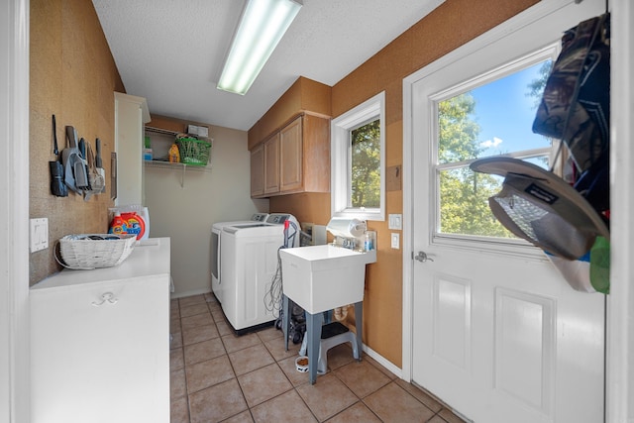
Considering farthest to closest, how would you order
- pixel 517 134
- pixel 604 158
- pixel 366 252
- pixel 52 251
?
1. pixel 366 252
2. pixel 517 134
3. pixel 52 251
4. pixel 604 158

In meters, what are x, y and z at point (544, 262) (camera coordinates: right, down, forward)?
(1.01, 0.23, 1.04)

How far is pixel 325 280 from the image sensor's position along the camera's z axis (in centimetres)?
168

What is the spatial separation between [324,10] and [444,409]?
2.53m

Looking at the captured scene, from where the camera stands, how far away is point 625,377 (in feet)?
1.21

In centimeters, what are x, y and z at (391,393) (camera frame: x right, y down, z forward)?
(49, 120, 154)

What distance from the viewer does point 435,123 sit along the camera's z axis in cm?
150

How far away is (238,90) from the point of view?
2.26 meters

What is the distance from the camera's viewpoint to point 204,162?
3.12 m

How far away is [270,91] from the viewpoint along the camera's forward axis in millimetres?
2457

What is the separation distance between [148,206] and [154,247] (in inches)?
66.3

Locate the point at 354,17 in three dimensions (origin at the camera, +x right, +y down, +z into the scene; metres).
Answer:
(0.24, -1.24, 1.50)

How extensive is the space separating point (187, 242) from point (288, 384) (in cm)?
242

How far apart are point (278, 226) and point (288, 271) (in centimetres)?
74

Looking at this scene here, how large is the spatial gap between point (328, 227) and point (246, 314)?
119 cm

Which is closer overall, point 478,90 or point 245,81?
point 478,90

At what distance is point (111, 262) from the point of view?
3.42 feet

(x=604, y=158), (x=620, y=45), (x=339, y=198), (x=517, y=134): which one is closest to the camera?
(x=620, y=45)

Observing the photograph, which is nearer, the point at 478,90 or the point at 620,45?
the point at 620,45

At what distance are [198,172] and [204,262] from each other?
4.18 ft

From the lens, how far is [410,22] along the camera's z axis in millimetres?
1541

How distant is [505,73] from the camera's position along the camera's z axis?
120 cm
